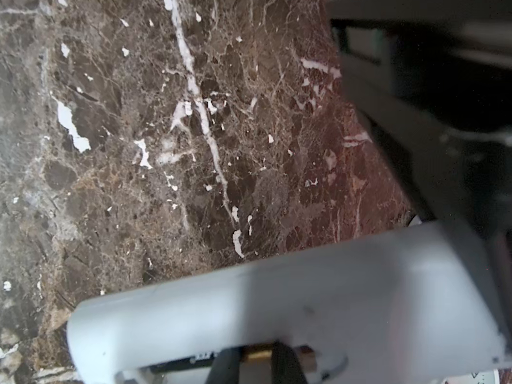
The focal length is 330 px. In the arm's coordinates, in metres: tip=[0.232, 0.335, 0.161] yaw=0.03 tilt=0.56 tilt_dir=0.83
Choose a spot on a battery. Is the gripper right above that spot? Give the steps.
Battery: pixel (194, 362)
Spot straight below the gripper: (249, 366)
Error right in the picture ≈ -0.015 m
Error up in the picture ≈ 0.001 m
Picture right, in the arm's axes = (cos(yaw), sin(yaw)) = (cos(0.03), sin(0.03)) = (1.000, 0.030)
Picture up, in the arm's axes = (-sin(yaw), cos(yaw)) = (-0.030, 1.000)
Move = error right · picture right + error up · picture up = -0.015 · (1.000, 0.030) + 0.001 · (-0.030, 1.000) = (-0.015, 0.001) m
Target = tip + move = (0.232, 0.335) + (-0.015, 0.001) = (0.217, 0.336) m
Length of the move = √((-0.015)² + 0.001²) = 0.015 m
Lined up (within 0.02 m)? 0.015 < 0.02, so yes
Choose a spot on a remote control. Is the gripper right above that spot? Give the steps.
Remote control: pixel (345, 297)
Spot straight below the gripper: (249, 366)
Error right in the picture ≈ 0.017 m
Error up in the picture ≈ 0.025 m
Picture right, in the arm's axes = (cos(yaw), sin(yaw)) = (cos(0.03), sin(0.03)) = (1.000, 0.030)
Picture up, in the arm's axes = (-sin(yaw), cos(yaw)) = (-0.030, 1.000)
Move = error right · picture right + error up · picture up = 0.017 · (1.000, 0.030) + 0.025 · (-0.030, 1.000) = (0.016, 0.026) m
Target = tip + move = (0.232, 0.335) + (0.016, 0.026) = (0.248, 0.361) m
Length of the move = √(0.016² + 0.026²) = 0.031 m
Lined up (within 0.02 m)? 0.031 ≥ 0.02, so no
